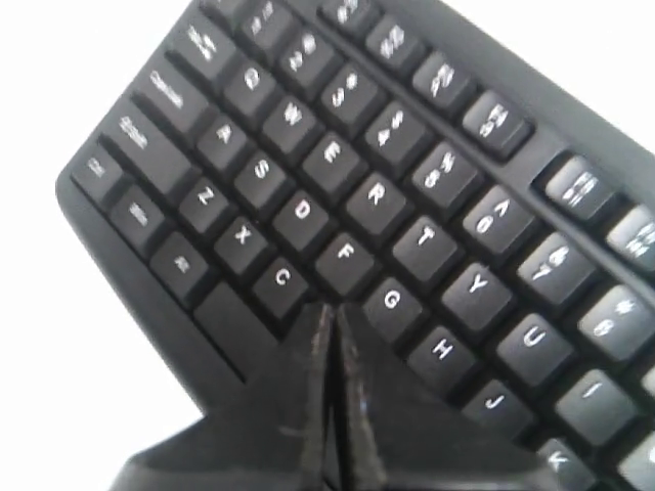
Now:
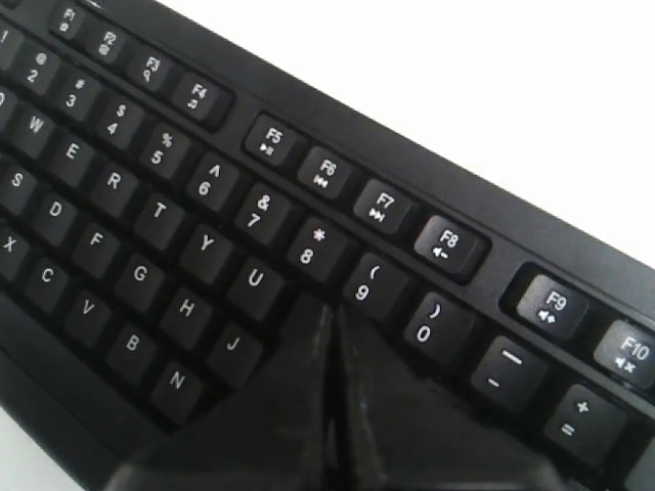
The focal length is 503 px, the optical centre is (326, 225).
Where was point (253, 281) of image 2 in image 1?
[531, 339]
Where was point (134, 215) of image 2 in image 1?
[392, 235]
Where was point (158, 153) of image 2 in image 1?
[433, 176]
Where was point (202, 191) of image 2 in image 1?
[481, 227]
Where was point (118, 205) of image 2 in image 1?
[377, 221]
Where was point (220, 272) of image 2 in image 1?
[491, 320]
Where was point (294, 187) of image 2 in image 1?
[595, 245]
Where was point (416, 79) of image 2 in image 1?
out of view
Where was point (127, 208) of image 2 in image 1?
[387, 226]
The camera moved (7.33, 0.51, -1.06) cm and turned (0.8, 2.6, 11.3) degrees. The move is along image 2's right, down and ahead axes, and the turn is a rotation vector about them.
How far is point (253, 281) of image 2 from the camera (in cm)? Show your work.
Same point in image 1: (531, 339)
Lens distortion: small
Corrected for the turn = (531, 339) rotated by (-0.8, -2.6, -11.3) degrees = (524, 305)
Disparity in x = 524 - 253 = 271 px
Pixels from centre = 524 - 326 = 198 px
Depth = (focal length * move right - pixels from centre * move ahead) / disparity = (503 * 7.33 - 198 * (-1.06)) / 271 = (3686.99 - (-209.88)) / 271 = 3896.87 / 271 = 14.4 cm
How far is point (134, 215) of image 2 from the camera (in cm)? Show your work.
Same point in image 1: (392, 235)
Lens distortion: small
Corrected for the turn = (392, 235) rotated by (-0.8, -2.6, -11.3) degrees = (370, 231)
Disparity in x = 370 - 134 = 236 px
Pixels from centre = 370 - 326 = 44 px
Depth = (focal length * move right - pixels from centre * move ahead) / disparity = (503 * 7.33 - 44 * (-1.06)) / 236 = (3686.99 - (-46.64)) / 236 = 3733.63 / 236 = 15.8 cm
